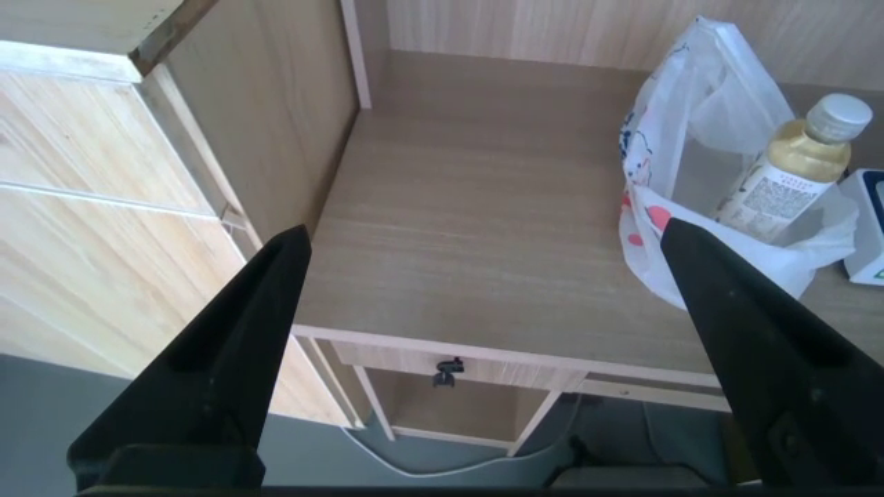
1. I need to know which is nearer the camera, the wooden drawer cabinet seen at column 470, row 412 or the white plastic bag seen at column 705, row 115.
the white plastic bag
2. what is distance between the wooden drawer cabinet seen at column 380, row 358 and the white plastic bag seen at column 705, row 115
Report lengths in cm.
49.0 cm
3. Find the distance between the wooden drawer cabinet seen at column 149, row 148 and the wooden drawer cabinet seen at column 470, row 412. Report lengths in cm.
81.2 cm
